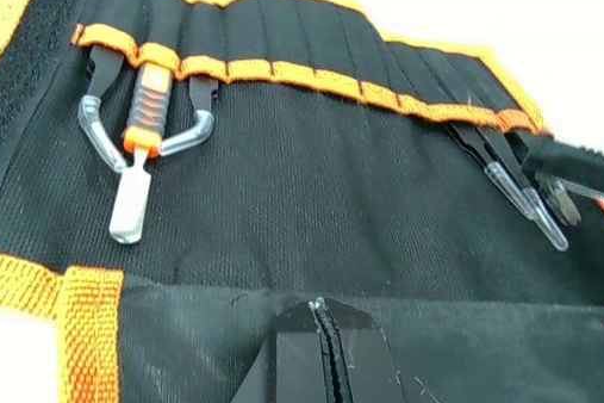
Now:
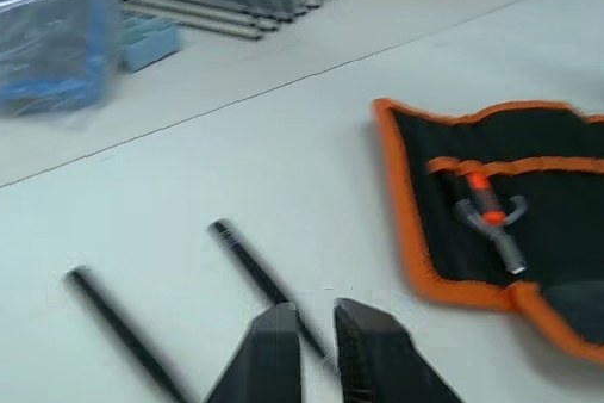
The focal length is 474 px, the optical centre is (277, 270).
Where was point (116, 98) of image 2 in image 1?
out of view
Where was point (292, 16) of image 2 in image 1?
out of view
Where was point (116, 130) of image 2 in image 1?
out of view
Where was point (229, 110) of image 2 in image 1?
out of view
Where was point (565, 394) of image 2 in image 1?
out of view
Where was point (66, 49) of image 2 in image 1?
out of view
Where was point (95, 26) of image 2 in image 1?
out of view
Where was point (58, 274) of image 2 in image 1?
out of view
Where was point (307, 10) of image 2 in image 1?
out of view
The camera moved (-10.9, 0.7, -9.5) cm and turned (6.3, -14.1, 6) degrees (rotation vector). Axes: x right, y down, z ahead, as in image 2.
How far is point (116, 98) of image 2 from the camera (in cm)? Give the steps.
Match in image 1: out of view, so can't triangulate
Depth ≈ 34.7 cm
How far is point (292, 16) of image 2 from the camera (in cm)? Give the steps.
Match in image 1: out of view, so can't triangulate
Depth ≈ 44.4 cm
